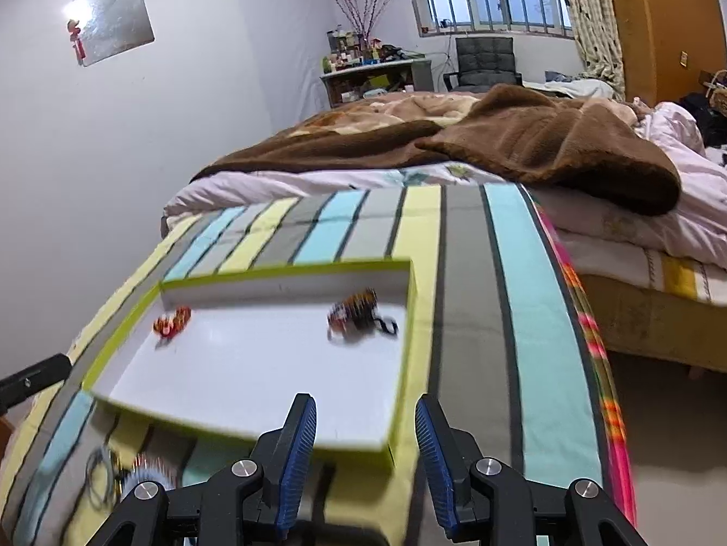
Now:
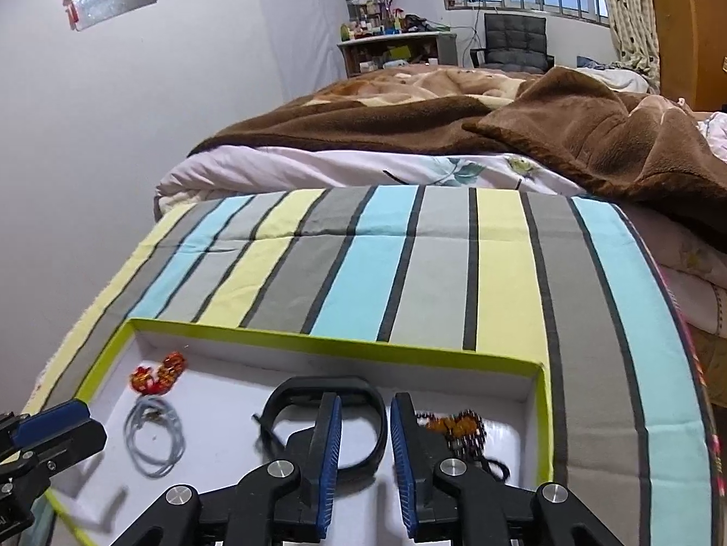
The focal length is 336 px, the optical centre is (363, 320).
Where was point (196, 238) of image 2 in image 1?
[205, 236]
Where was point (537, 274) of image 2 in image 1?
[440, 232]
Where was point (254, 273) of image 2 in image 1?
[249, 251]
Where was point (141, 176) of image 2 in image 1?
[144, 202]
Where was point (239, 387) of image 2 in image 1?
[237, 308]
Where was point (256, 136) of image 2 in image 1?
[249, 164]
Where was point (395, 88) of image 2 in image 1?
[367, 117]
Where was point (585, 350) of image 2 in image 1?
[465, 268]
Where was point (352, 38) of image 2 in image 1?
[334, 70]
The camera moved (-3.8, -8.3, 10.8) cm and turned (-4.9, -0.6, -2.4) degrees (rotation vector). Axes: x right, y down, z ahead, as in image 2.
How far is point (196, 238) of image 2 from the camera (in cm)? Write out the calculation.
Match in image 1: (205, 236)
Lens distortion: too large to triangulate
Depth ~ 33.4 cm
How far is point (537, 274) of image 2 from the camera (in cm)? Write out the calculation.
Match in image 1: (440, 232)
Lens distortion: too large to triangulate
Depth ~ 21.7 cm
